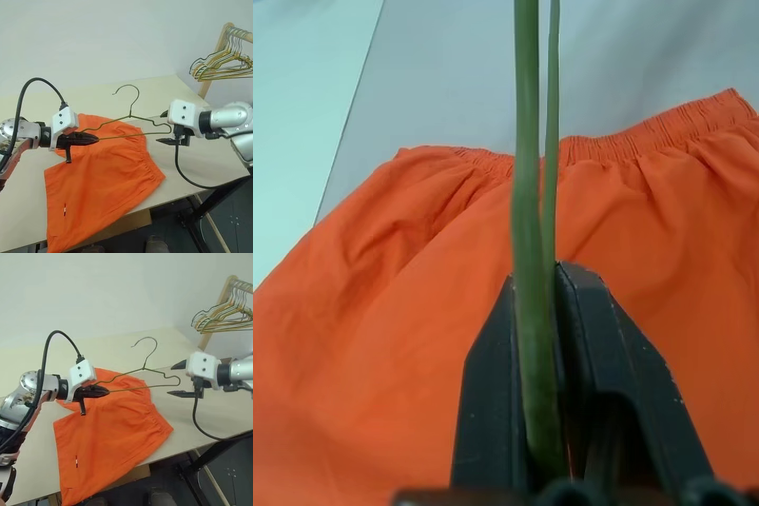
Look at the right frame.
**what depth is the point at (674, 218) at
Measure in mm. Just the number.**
239

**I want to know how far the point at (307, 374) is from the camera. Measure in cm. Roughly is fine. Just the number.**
26

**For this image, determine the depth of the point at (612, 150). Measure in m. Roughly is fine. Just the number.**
0.28

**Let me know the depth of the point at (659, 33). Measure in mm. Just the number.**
359

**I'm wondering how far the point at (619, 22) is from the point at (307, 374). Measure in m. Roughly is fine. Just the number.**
0.39

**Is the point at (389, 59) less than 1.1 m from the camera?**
Yes

